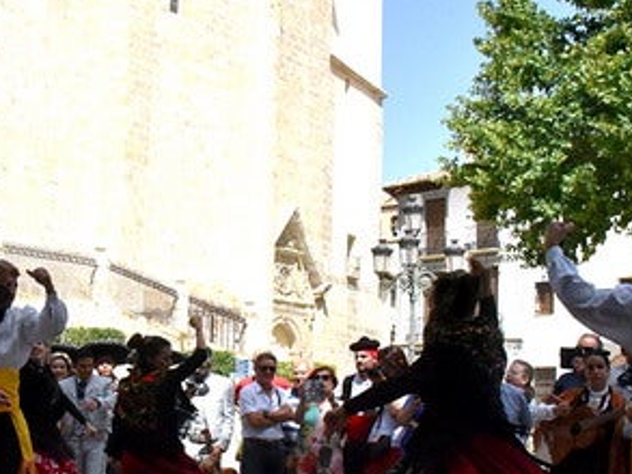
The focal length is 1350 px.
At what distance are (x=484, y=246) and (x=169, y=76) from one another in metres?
16.9

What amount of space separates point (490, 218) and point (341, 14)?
19719mm

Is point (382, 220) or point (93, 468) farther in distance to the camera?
point (382, 220)

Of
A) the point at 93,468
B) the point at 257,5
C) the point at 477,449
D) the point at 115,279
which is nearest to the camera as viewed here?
the point at 477,449

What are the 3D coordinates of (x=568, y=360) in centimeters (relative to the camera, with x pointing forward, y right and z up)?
(1410, 258, -128)

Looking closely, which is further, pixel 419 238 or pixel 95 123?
pixel 95 123

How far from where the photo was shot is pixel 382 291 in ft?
87.4

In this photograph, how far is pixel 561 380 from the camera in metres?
12.6

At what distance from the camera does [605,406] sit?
1052cm

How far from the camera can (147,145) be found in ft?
117

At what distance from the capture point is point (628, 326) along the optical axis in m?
5.94

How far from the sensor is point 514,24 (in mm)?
28846

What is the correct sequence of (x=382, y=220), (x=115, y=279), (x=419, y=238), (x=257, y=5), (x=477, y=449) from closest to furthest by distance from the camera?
(x=477, y=449), (x=419, y=238), (x=115, y=279), (x=257, y=5), (x=382, y=220)

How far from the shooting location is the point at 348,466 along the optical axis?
12864 mm

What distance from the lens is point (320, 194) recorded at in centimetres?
4342

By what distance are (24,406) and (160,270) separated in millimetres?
26390

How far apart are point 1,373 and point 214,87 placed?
3072 centimetres

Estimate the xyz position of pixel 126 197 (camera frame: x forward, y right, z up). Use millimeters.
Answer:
(34693, -4924, 1036)

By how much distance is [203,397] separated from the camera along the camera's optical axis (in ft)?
54.8

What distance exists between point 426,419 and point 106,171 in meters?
29.4

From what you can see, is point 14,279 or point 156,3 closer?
point 14,279

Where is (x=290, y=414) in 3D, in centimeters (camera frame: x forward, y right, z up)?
(1390, -27, -184)

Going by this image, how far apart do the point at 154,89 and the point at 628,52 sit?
14954 mm
